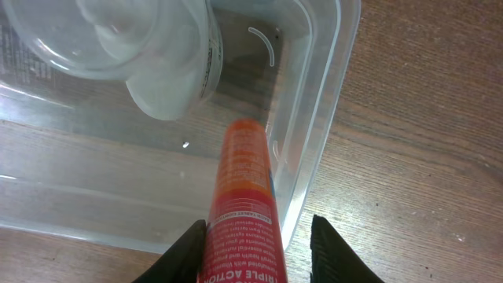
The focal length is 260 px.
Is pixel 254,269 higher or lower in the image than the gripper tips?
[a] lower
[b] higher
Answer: [a]
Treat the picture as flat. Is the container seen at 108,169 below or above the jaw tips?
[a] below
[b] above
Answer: [b]
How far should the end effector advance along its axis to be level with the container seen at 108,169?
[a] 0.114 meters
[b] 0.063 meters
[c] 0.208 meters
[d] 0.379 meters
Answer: [a]
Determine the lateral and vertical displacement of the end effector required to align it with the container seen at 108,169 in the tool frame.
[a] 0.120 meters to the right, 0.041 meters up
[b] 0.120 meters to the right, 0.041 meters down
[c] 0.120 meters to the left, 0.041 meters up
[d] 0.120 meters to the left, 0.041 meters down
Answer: [d]
